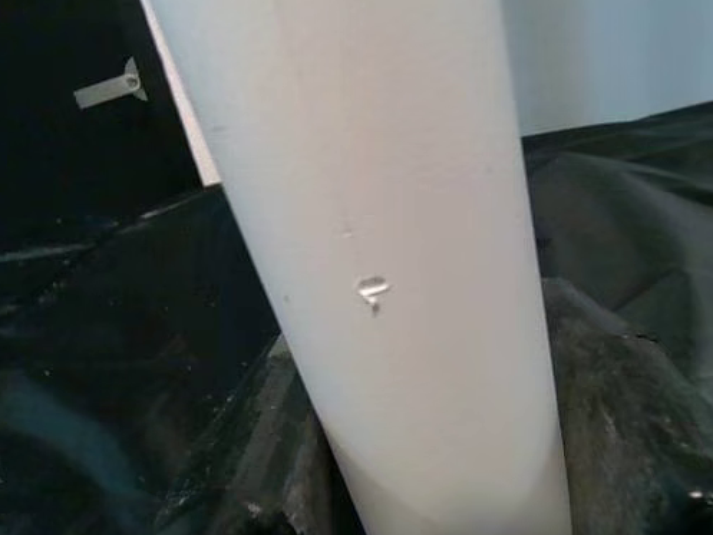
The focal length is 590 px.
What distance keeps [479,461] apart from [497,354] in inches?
0.52

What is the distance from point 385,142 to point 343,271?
0.045 feet

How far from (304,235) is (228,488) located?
27mm

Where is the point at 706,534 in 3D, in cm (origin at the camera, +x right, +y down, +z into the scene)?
(3.3, 2.5, 5.4)

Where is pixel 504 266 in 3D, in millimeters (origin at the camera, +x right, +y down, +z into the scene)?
(16, 0, 61)

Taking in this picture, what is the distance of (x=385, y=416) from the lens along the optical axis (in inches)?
2.58

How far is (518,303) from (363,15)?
0.034 metres

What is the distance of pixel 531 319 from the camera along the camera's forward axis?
0.212 ft

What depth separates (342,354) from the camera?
0.211 ft

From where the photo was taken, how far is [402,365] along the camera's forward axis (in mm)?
63

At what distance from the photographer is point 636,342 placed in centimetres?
6.8

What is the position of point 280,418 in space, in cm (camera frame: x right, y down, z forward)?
(-0.8, 1.7, 6.6)

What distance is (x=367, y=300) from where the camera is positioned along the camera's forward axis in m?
0.061

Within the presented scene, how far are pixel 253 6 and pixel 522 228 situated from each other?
1.38 inches

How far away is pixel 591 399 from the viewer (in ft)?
0.220

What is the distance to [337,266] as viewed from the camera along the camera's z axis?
0.060 meters

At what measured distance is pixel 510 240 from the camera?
61mm
